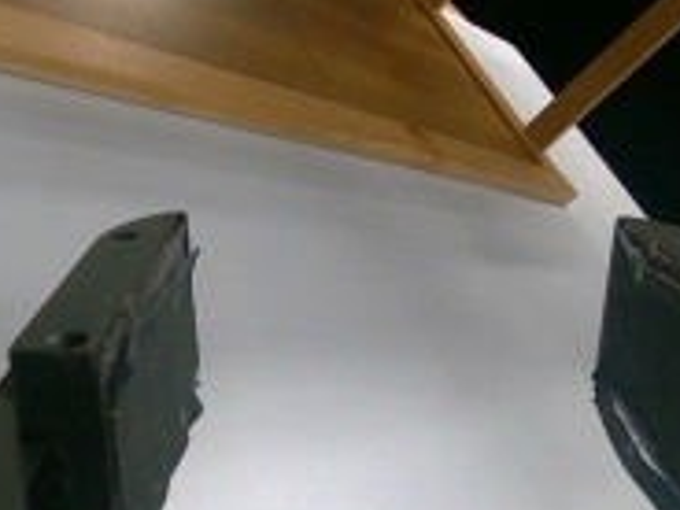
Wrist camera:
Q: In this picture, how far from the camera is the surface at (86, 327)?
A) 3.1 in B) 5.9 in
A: A)
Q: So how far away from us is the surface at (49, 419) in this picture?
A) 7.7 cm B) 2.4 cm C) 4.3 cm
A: A)
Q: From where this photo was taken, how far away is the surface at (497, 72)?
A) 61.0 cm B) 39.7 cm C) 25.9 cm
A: A)
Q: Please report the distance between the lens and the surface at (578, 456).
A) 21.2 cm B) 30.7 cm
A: B)
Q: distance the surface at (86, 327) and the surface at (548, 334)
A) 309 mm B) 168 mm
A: A)
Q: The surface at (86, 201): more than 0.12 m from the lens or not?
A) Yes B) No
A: A)
